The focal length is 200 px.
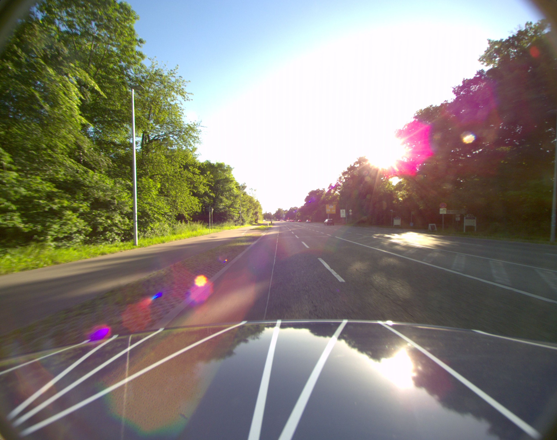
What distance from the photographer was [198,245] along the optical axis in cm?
1273

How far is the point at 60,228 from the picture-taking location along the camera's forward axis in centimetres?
781

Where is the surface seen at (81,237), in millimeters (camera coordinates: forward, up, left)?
(8976, -725, 9089)

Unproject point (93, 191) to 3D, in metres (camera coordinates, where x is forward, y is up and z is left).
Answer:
(9.96, 1.58, 9.48)

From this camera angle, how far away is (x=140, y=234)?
1263cm

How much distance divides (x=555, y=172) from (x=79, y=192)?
28.3m

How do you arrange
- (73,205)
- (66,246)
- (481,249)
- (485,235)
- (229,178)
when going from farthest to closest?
1. (229,178)
2. (485,235)
3. (481,249)
4. (73,205)
5. (66,246)

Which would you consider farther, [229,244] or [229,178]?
[229,178]

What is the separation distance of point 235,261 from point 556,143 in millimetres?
24814

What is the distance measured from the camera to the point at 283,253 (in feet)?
31.6

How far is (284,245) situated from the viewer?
41.8ft

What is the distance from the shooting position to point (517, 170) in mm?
15213

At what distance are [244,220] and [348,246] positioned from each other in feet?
120

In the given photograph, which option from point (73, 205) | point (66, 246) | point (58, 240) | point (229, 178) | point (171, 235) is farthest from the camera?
point (229, 178)

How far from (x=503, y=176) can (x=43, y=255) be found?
30.2 m

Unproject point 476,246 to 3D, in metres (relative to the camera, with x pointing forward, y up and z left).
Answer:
(11.18, -1.39, -11.25)

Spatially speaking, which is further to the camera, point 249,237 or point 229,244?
point 249,237

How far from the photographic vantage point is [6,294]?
449 cm

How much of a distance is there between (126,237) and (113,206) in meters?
2.29

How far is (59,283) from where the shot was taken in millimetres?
5257

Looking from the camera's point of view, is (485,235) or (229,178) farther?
(229,178)

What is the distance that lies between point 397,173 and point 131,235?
36.4 metres

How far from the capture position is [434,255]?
867 cm
